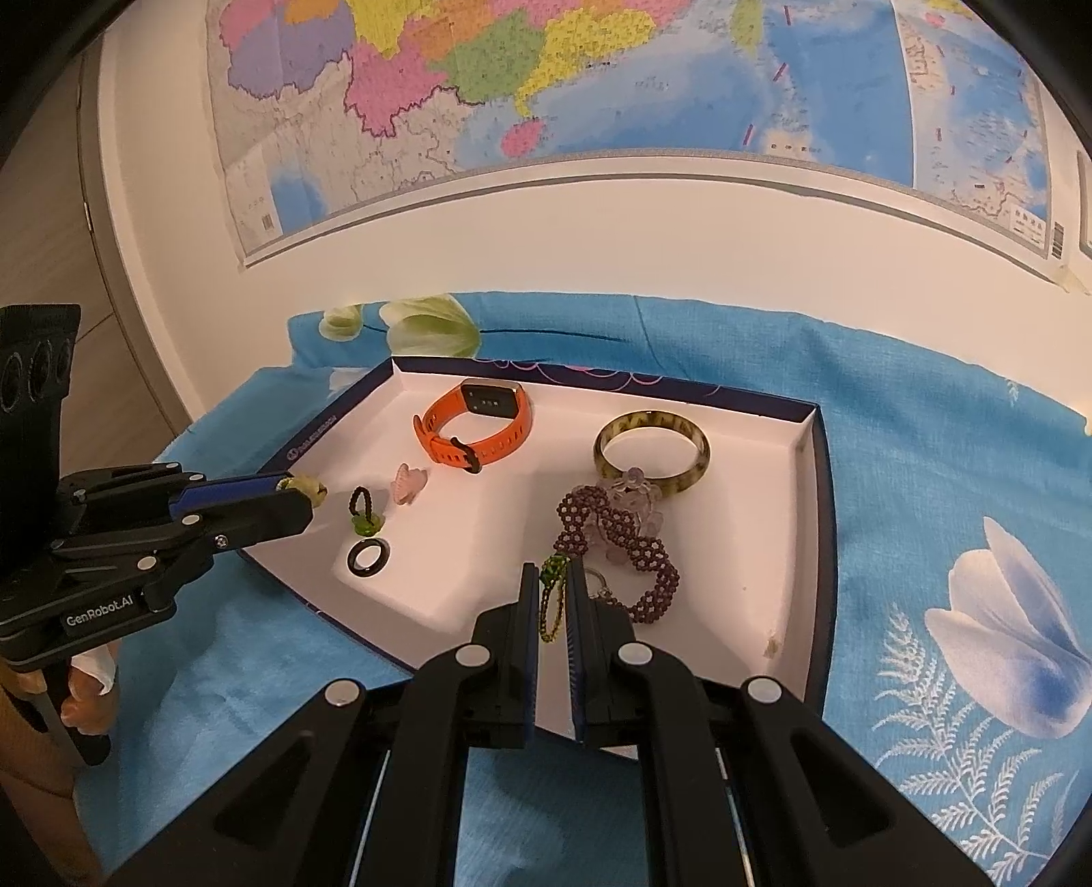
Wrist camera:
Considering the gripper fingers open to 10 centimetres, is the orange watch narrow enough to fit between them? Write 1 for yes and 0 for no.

1

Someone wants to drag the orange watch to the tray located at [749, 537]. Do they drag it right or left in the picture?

Right.

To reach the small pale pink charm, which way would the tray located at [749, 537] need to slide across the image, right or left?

Left.

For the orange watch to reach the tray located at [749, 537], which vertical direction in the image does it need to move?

Down.

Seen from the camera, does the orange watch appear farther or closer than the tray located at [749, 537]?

Farther.

